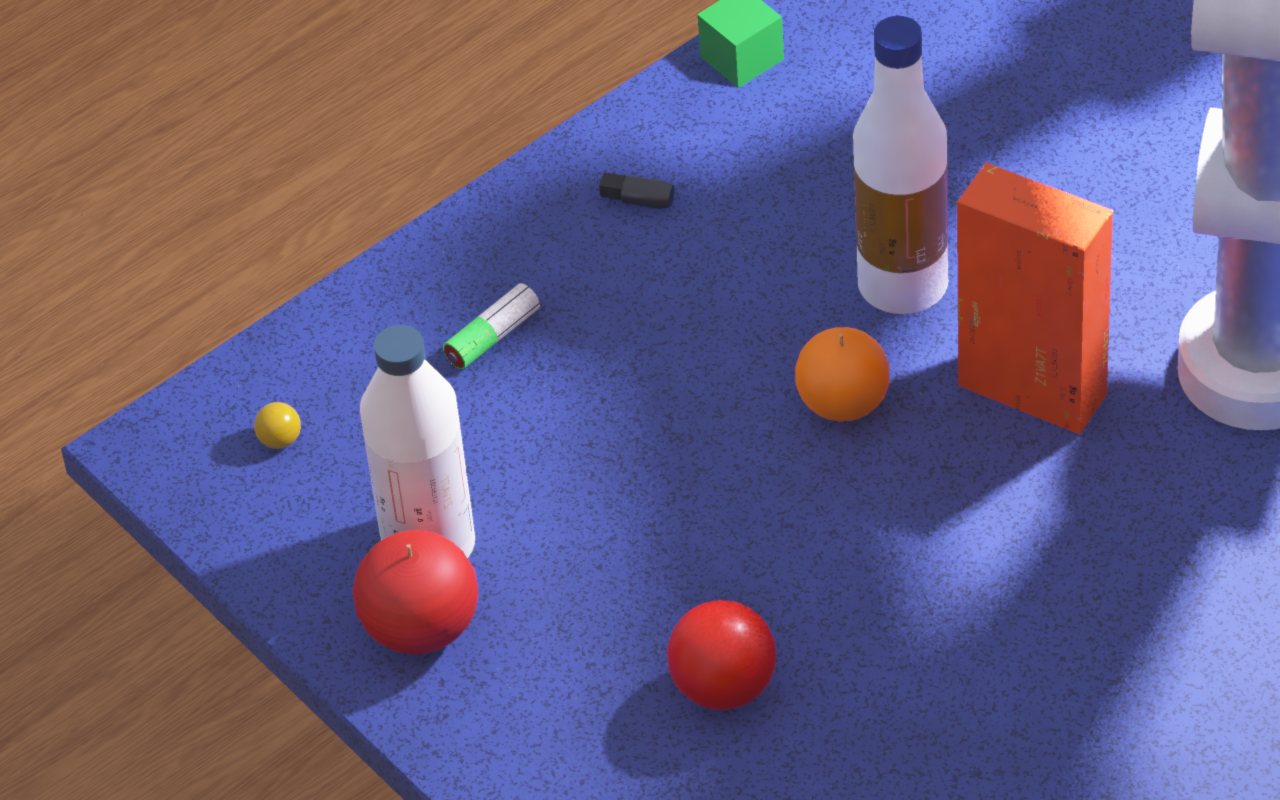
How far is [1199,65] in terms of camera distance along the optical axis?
308.9 cm

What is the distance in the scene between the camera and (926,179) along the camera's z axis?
9.400ft

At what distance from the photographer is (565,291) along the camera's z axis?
298.7 centimetres

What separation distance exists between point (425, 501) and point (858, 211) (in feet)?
1.168

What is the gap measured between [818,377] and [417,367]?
0.955 ft

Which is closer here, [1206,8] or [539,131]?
[1206,8]

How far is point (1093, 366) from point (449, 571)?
43.5 centimetres

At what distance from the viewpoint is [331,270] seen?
162.86 inches

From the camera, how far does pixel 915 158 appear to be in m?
2.849

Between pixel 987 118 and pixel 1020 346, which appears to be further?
pixel 987 118

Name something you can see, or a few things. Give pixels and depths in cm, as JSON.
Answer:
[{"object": "ball", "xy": [277, 425], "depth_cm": 289.0}, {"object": "box", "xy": [1033, 297], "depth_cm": 280.6}]

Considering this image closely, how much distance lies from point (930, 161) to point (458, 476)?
14.36 inches

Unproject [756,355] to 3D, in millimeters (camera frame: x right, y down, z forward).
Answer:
(76, -29, 2940)

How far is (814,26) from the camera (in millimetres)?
3135

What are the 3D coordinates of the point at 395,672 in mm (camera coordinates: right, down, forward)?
(-152, 169, 2788)

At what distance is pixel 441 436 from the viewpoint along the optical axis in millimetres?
2744

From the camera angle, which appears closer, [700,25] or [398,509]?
[398,509]

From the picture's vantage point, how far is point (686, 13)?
4.328 meters
